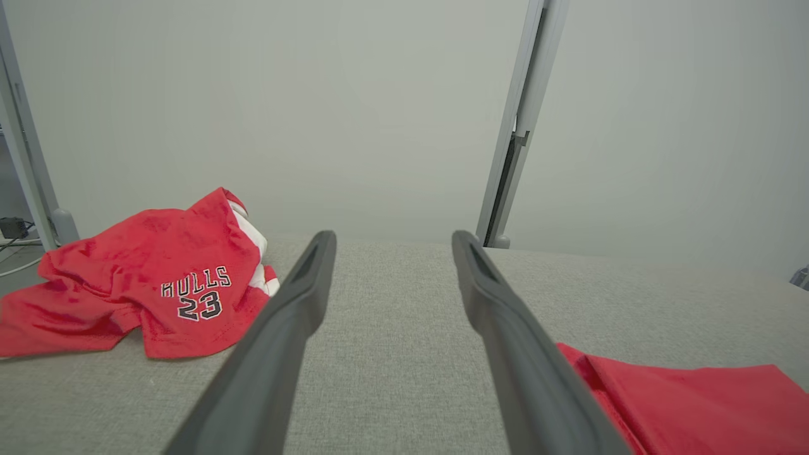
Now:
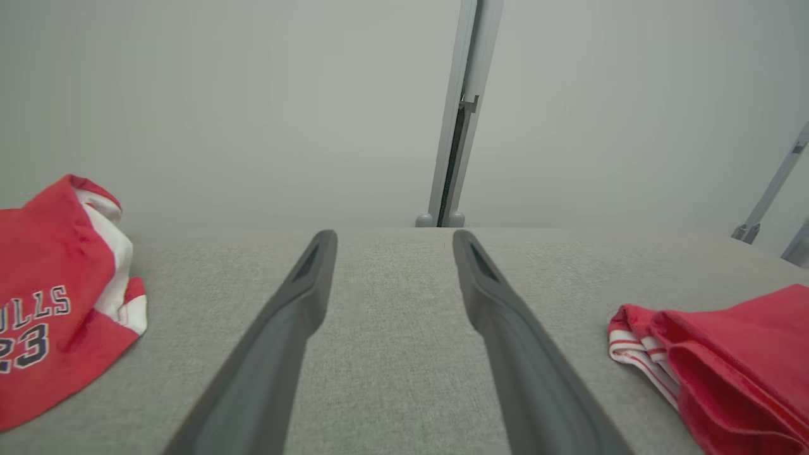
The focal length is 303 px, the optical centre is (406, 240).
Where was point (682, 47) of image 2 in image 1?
[731, 92]
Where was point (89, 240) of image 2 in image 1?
[238, 236]
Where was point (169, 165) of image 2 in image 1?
[261, 180]
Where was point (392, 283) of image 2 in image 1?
[455, 287]
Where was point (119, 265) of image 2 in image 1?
[261, 255]
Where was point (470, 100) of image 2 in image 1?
[521, 134]
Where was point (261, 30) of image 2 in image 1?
[350, 75]
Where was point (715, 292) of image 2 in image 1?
[742, 322]
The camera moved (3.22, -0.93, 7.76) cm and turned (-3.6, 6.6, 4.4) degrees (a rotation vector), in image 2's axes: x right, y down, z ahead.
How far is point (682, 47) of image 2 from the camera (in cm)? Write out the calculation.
Same point in image 1: (731, 92)
Lens distortion: too large to triangulate
Estimated depth ≈ 61.5 cm
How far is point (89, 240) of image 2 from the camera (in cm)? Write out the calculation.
Same point in image 1: (238, 236)
Lens distortion: too large to triangulate
Estimated depth ≈ 22.9 cm
